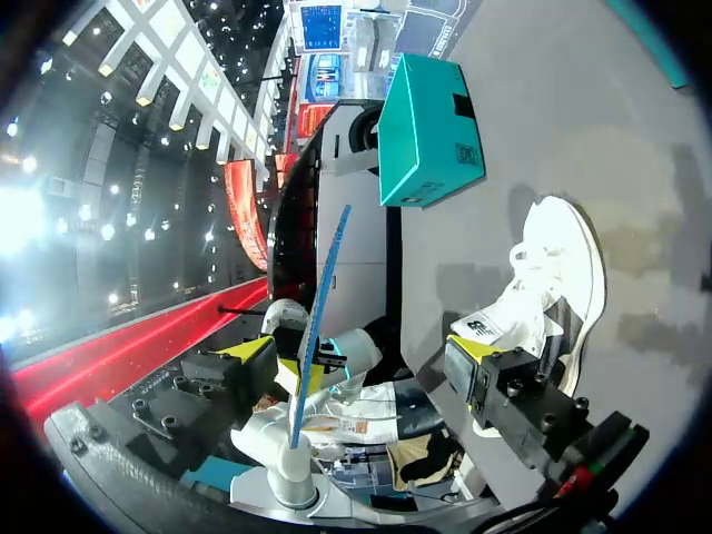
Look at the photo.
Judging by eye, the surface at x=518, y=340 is 0.17 m from the camera.
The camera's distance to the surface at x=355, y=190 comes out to 2.65 m.
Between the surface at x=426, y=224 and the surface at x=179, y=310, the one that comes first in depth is the surface at x=426, y=224.
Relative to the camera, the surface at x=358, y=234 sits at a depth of 2.67 m.
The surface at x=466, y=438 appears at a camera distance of 0.38 m.
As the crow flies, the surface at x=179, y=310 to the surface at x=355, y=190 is 4.75 m.
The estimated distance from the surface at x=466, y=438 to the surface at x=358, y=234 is 2.40 m.
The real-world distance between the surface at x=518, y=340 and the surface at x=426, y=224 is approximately 0.58 m.
